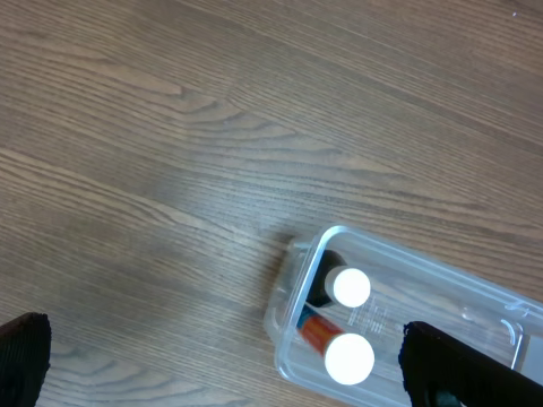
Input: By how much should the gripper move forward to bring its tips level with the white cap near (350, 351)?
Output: around 11.0 cm
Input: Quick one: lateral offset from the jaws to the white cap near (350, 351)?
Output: 8.6 cm to the right
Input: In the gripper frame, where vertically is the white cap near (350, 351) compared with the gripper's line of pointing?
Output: 12.8 cm down
